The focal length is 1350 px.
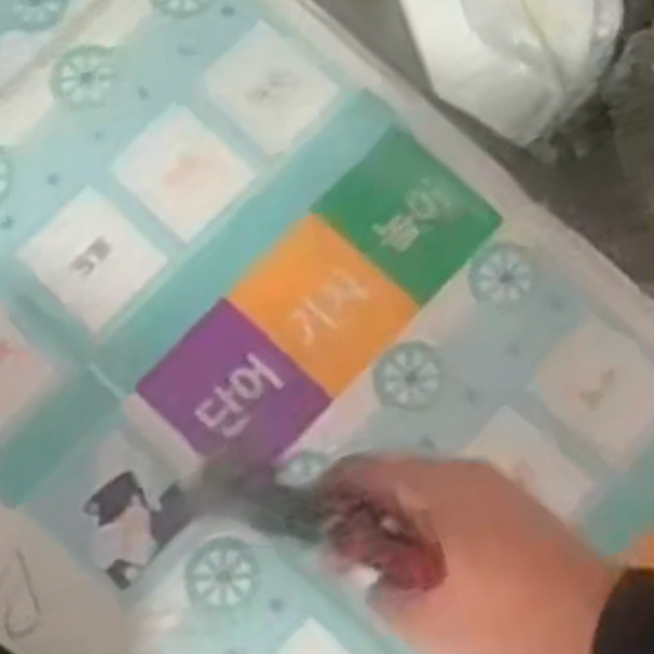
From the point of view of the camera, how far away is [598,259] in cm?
76.4

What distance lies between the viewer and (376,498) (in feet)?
1.834

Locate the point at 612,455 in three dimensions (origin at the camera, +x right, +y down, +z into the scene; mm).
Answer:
(159, 72, 746)

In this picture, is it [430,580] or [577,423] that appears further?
[577,423]

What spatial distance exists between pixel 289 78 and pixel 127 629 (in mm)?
327

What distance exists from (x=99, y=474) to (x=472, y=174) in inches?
10.71

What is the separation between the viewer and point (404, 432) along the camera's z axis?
753 mm

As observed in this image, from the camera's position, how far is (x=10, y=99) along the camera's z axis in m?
0.797

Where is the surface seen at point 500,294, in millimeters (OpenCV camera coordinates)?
(99, -19, 767)

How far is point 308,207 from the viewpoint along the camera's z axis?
0.776 metres

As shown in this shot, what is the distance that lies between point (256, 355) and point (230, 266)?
0.053 metres

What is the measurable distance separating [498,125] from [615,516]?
232mm

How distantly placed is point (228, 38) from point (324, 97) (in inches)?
2.69

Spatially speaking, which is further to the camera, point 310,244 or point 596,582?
point 310,244

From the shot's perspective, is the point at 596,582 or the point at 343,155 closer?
the point at 596,582

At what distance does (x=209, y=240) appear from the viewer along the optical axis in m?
0.772

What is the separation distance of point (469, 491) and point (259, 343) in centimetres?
23.8

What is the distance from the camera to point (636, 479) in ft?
2.441

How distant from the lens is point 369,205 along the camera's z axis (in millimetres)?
777

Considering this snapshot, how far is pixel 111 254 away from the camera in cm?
77.0

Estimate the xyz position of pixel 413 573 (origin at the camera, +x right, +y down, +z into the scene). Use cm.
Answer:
(3.4, 9.5, 52.3)
